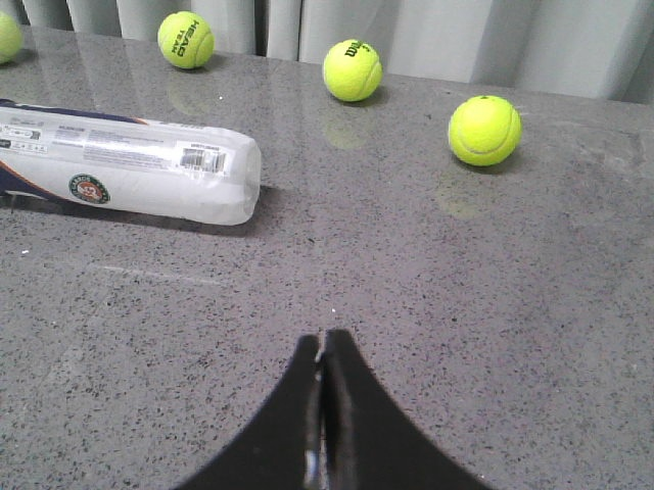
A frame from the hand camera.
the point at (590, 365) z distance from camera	32 cm
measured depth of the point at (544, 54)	65 cm
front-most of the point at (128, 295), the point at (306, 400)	the point at (306, 400)
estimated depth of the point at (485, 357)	32 cm
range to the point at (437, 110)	59 cm
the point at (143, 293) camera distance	35 cm
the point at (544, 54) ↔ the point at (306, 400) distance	68 cm
